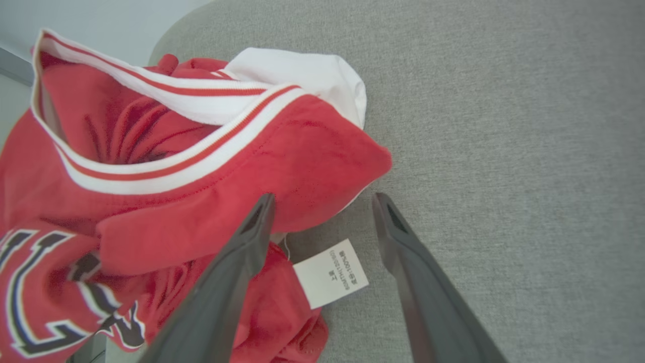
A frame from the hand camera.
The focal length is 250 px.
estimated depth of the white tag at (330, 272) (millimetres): 121
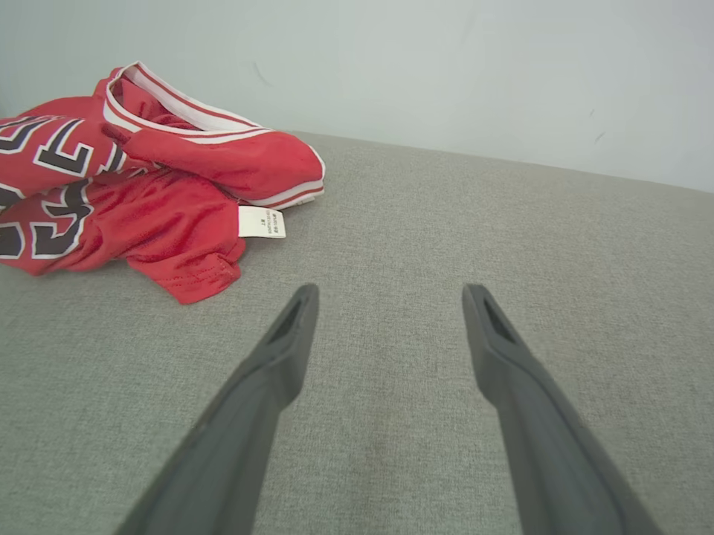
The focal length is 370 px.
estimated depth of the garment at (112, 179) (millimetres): 250
